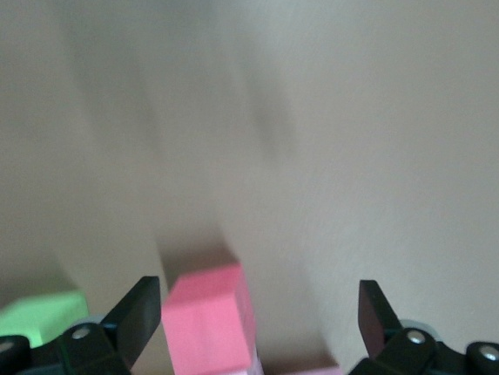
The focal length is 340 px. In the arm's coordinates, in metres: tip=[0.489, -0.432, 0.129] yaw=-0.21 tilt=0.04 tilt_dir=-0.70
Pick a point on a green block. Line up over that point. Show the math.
Green block: at (41, 317)
Spot straight below the gripper: (265, 222)
Error right in the picture ≈ -0.181 m
Error up in the picture ≈ -0.065 m
Picture right, in the arm's axes = (cos(yaw), sin(yaw)) = (cos(-0.21), sin(-0.21)) = (0.978, -0.208)
Picture up, in the arm's axes = (-sin(yaw), cos(yaw)) = (0.208, 0.978)
Move = error right × picture right + error up × picture up = -0.181 × (0.978, -0.208) + (-0.065) × (0.208, 0.978) = (-0.191, -0.026) m
Goal = tip + move = (0.489, -0.432) + (-0.191, -0.026) = (0.298, -0.458) m
Distance to move = √((-0.191)² + (-0.026)²) = 0.193 m
Already lined up (within 0.02 m)? 0.193 ≥ 0.02, so no
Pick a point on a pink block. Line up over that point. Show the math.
Pink block: at (207, 318)
Spot straight below the gripper: (265, 222)
Error right in the picture ≈ -0.042 m
Error up in the picture ≈ -0.056 m
Picture right, in the arm's axes = (cos(yaw), sin(yaw)) = (cos(-0.21), sin(-0.21)) = (0.978, -0.208)
Picture up, in the arm's axes = (-sin(yaw), cos(yaw)) = (0.208, 0.978)
Move = error right × picture right + error up × picture up = -0.042 × (0.978, -0.208) + (-0.056) × (0.208, 0.978) = (-0.053, -0.046) m
Goal = tip + move = (0.489, -0.432) + (-0.053, -0.046) = (0.436, -0.478) m
Distance to move = √((-0.053)² + (-0.046)²) = 0.070 m
Already lined up (within 0.02 m)? 0.070 ≥ 0.02, so no
